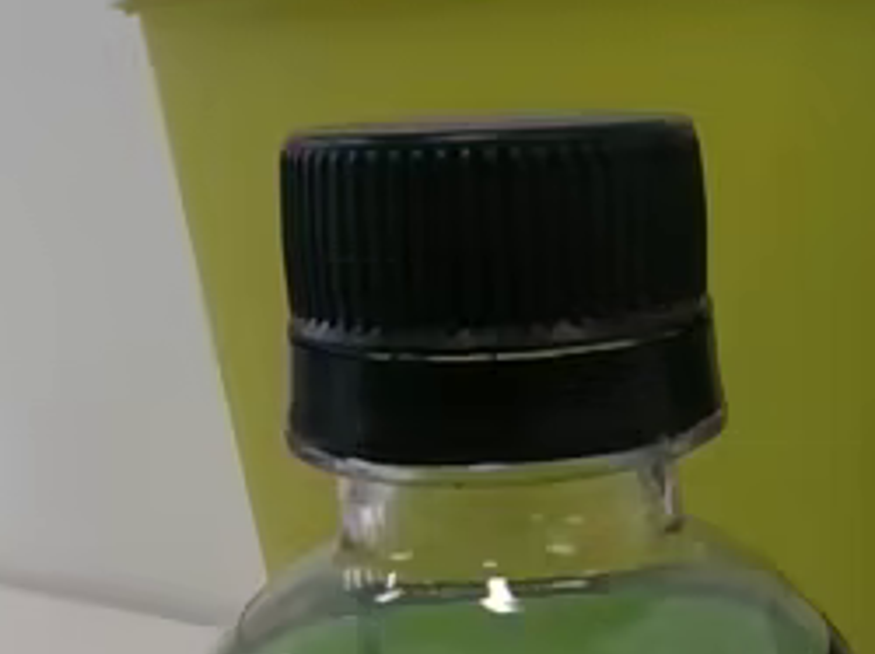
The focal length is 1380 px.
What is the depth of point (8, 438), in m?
0.57
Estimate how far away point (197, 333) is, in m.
0.50
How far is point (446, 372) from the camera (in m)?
0.09
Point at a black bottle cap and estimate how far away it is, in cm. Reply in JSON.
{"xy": [449, 292], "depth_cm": 8.8}
